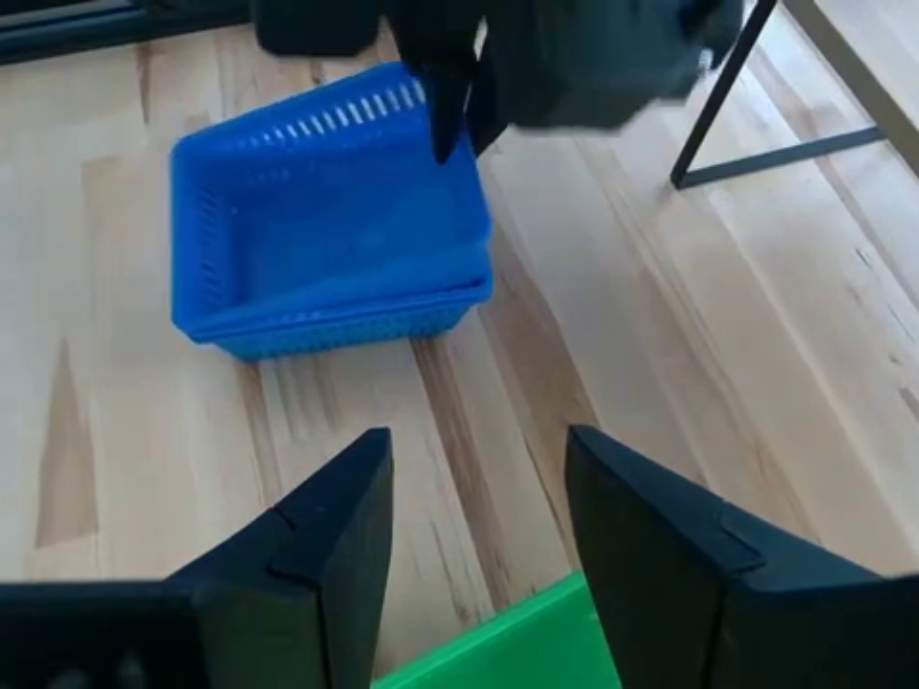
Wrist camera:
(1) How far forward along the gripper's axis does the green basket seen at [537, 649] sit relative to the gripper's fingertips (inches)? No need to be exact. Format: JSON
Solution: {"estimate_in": 5}
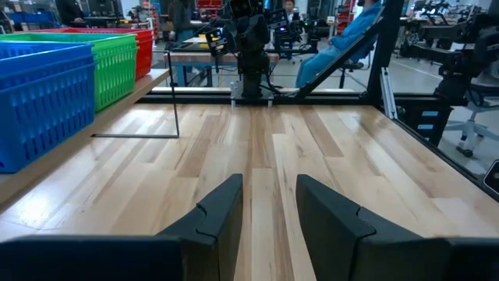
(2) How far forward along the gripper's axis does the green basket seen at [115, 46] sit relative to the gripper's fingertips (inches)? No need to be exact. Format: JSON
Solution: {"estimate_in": 8}
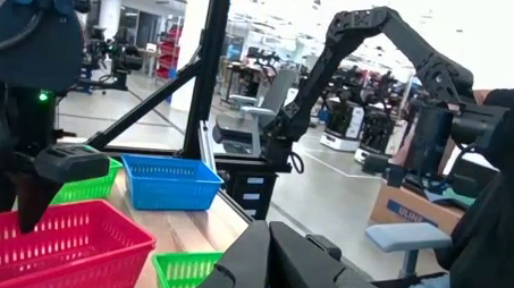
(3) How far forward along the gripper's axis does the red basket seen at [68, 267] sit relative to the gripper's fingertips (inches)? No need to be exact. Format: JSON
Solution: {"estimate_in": 7}
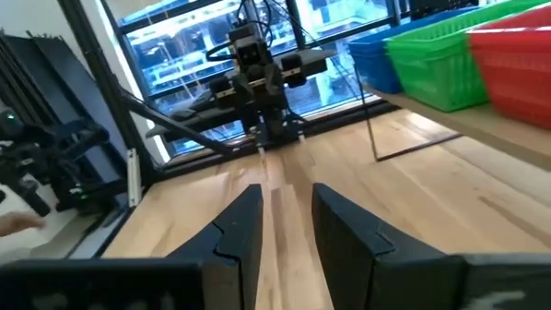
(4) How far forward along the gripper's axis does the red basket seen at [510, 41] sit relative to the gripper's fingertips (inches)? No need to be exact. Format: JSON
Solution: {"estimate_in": 4}
